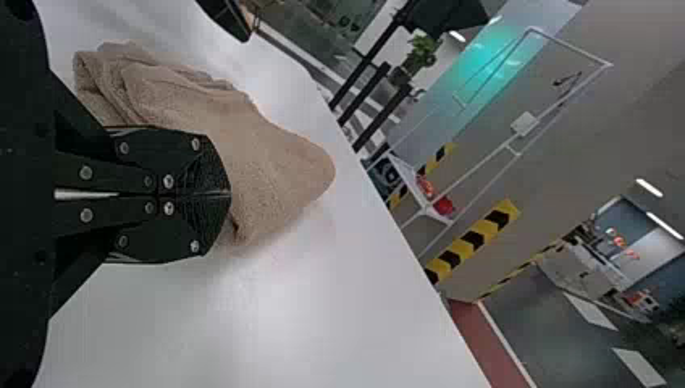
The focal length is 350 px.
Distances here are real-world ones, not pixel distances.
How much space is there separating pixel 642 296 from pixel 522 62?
42.018ft

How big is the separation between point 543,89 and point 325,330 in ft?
7.450

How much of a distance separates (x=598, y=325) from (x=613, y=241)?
20.297 ft

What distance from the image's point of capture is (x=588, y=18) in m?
1.982

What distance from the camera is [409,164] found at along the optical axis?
265.9 centimetres

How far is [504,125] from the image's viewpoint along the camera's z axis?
7.196ft

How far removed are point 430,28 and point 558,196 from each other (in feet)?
4.056

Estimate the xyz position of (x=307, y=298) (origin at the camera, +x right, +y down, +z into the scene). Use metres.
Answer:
(-0.034, 0.089, 0.296)

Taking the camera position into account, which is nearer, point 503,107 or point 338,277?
point 338,277

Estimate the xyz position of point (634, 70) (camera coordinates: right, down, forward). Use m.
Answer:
(1.431, -0.611, 1.738)

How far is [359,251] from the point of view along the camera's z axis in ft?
1.341

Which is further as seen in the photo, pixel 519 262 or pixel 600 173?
pixel 519 262

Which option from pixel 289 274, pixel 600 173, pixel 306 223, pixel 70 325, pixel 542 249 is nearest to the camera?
pixel 70 325

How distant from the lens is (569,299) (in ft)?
18.496

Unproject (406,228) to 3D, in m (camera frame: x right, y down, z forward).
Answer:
(0.408, 0.253, 2.449)

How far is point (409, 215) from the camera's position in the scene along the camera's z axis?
252.0 centimetres

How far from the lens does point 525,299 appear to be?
12.961 ft

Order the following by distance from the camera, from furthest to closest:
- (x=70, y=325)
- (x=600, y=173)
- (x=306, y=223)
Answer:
1. (x=600, y=173)
2. (x=306, y=223)
3. (x=70, y=325)

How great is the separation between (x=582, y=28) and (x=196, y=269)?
247.5 centimetres

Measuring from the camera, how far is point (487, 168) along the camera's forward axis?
85.62 inches

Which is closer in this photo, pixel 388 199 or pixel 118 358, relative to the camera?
pixel 118 358

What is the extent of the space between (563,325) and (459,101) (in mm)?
3418

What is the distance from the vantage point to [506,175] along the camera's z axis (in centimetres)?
205.1
